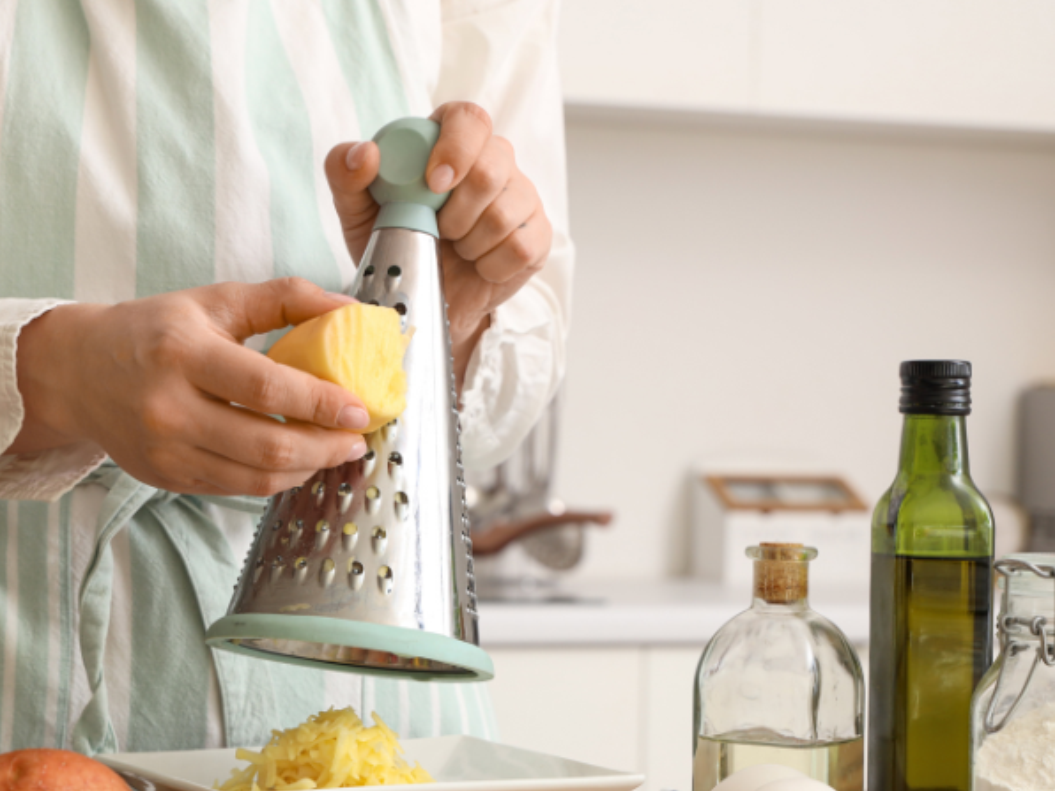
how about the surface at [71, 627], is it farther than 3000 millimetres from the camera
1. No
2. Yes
1

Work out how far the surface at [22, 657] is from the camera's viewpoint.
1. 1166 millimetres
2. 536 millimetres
1

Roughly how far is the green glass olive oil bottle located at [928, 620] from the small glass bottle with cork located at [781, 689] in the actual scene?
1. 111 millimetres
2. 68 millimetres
2

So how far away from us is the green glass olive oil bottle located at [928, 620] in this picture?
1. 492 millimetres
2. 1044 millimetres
2

